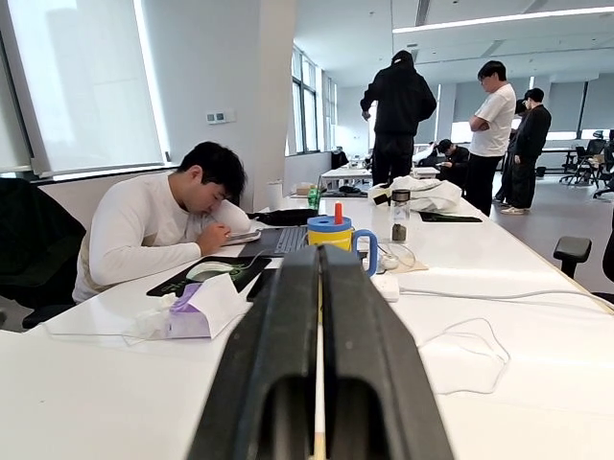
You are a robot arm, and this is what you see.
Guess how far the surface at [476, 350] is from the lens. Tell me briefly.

Estimated at 49.6 cm.

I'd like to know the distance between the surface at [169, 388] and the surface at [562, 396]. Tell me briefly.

Somewhere around 56.4 cm.

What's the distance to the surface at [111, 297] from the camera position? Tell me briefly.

Depth: 75.3 cm.

